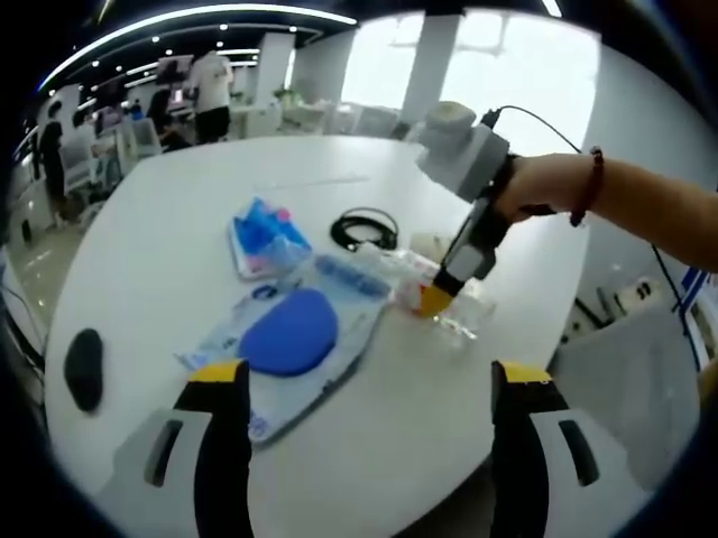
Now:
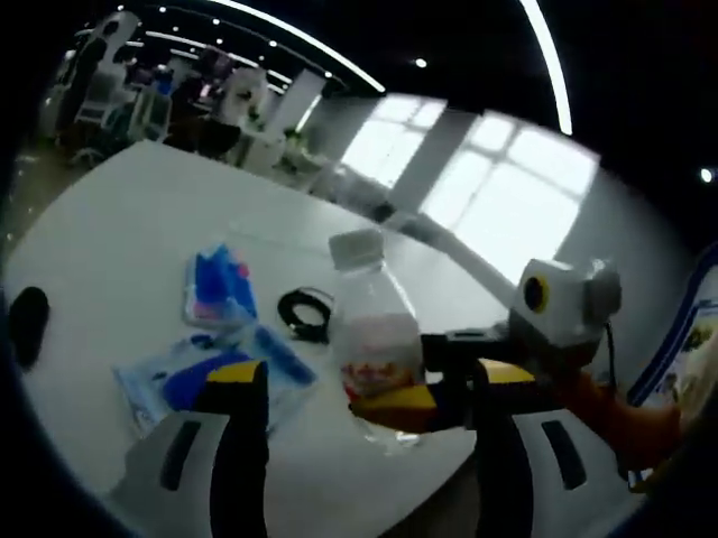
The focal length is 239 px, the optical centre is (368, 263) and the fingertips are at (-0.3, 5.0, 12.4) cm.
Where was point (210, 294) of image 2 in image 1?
[257, 246]
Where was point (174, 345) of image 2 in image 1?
[236, 307]
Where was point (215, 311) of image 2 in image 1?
[268, 259]
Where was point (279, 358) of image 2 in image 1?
[347, 279]
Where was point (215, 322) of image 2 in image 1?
[271, 270]
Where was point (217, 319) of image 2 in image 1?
[272, 267]
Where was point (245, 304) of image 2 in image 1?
[296, 241]
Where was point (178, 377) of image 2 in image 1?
[248, 335]
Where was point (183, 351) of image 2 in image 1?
[246, 309]
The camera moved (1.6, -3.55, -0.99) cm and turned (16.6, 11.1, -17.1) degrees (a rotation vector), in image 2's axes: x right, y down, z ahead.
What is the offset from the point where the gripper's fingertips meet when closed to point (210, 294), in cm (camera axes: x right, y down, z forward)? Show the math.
Match in image 1: (257, 246)
Lens distortion: too large to triangulate
Depth by eye: about 25.9 cm
Right of the camera: about -20.6 cm
Down from the camera: about 4.0 cm
Offset = (right, down, depth) - fingertips = (-20.6, 4.0, 25.9) - (-0.3, 5.0, 12.4) = (-20.3, -1.0, 13.5) cm
Would closing now pinch that exact spot? no
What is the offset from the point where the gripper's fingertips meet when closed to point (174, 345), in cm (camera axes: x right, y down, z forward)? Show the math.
Match in image 1: (236, 307)
Lens distortion: too large to triangulate
Depth by eye: about 17.8 cm
Right of the camera: about -20.5 cm
Down from the camera: about 8.7 cm
Offset = (right, down, depth) - fingertips = (-20.5, 8.7, 17.8) - (-0.3, 5.0, 12.4) = (-20.2, 3.7, 5.4) cm
Would closing now pinch that exact spot? no
